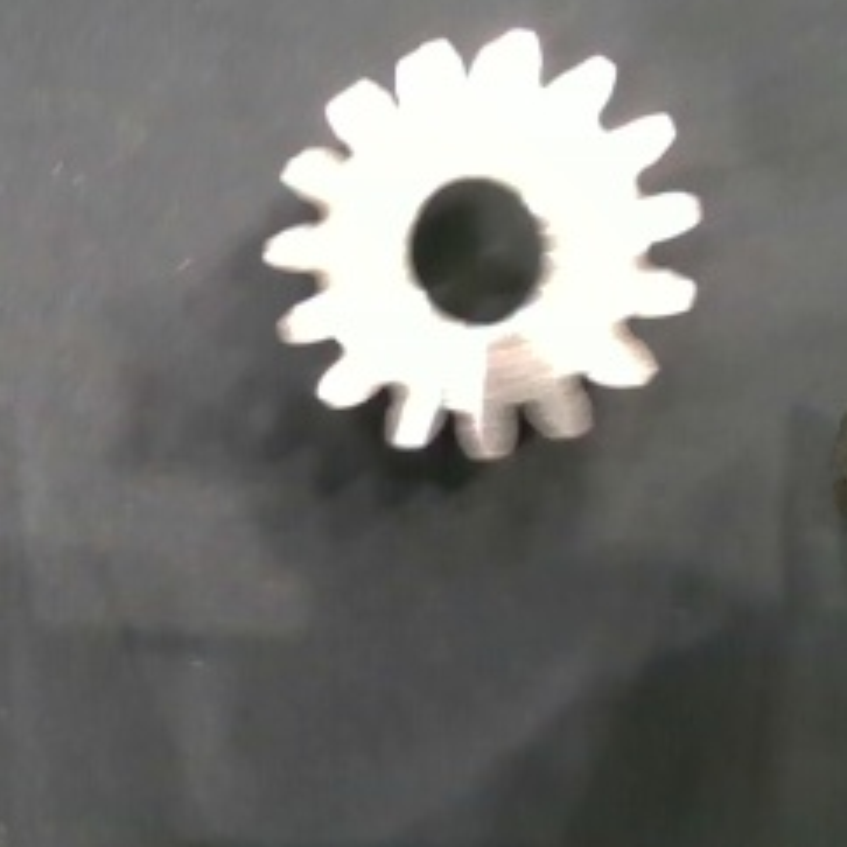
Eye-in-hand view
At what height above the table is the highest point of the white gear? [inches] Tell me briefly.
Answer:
Its top is 1.1 in up.
